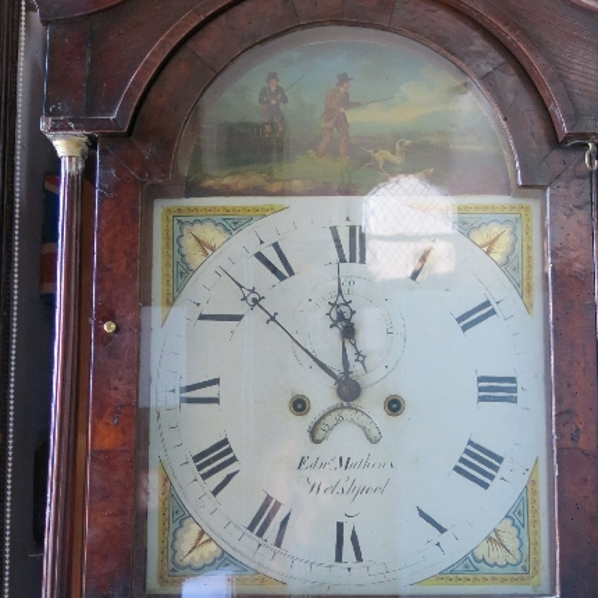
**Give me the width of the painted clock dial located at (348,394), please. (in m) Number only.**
0.33

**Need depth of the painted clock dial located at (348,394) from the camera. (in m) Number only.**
1.26

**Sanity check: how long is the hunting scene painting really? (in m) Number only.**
0.26

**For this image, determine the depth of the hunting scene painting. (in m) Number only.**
1.29

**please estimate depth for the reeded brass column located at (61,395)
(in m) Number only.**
1.21

